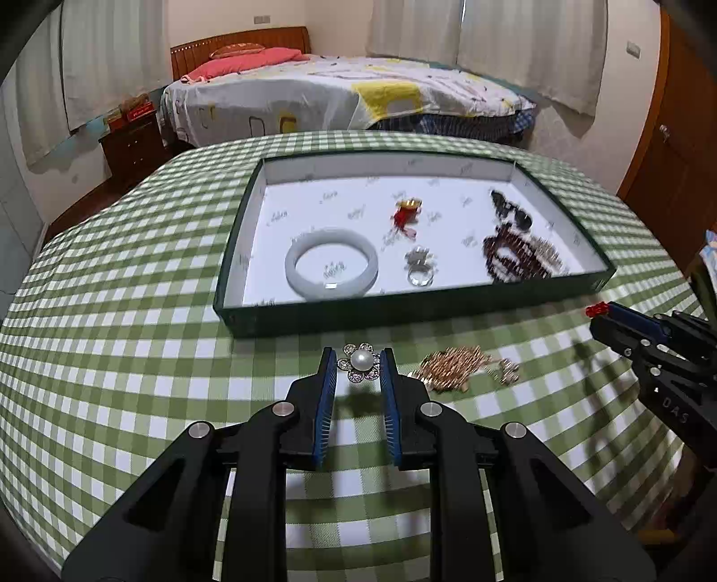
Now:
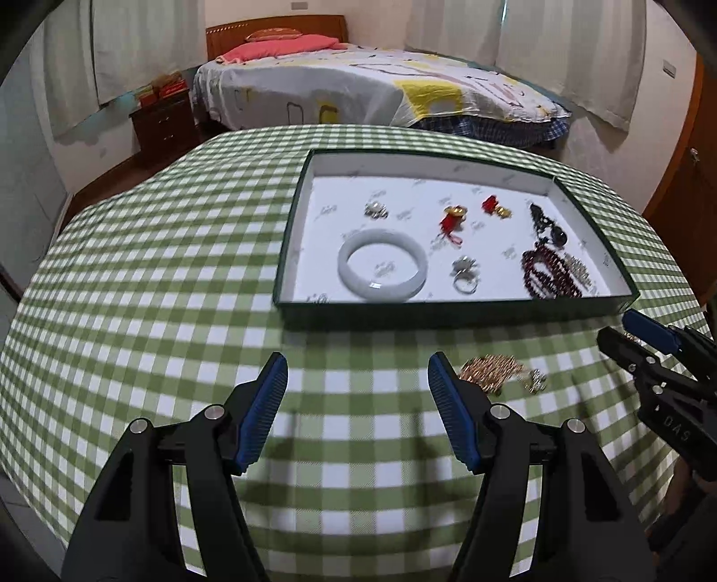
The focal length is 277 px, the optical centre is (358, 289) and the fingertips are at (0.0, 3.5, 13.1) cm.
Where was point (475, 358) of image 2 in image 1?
[434, 353]
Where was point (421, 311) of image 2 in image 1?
[370, 306]
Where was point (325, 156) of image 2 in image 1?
[276, 163]
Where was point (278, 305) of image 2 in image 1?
[220, 311]
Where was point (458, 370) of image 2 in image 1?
[416, 366]
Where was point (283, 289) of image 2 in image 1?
[227, 296]
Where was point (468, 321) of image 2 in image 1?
[424, 313]
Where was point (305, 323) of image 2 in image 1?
[251, 328]
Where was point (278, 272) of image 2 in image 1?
[220, 279]
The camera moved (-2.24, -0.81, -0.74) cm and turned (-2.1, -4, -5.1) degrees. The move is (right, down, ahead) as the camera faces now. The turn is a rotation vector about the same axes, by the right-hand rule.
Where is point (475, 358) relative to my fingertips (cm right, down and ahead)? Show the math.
Match in image 1: (434, 353)
Lens distortion: too large to triangulate
Depth ~ 16.9 cm
Right of the camera ~ 7.8 cm
Down from the camera ~ 4.7 cm
Offset = (right, down, depth) - fingertips = (7.8, 4.7, 16.9) - (0.0, 3.5, 13.1) = (7.8, 1.2, 3.8) cm
Between the fingers? no
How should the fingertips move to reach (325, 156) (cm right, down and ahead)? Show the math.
Match in image 1: (276, 163)
Lens distortion: too large to triangulate
Depth ~ 28.5 cm
Right of the camera ~ -3.7 cm
Down from the camera ~ -14.9 cm
Offset = (right, down, depth) - fingertips = (-3.7, -14.9, 28.5) - (0.0, 3.5, 13.1) = (-3.7, -18.4, 15.4) cm
Between the fingers? no
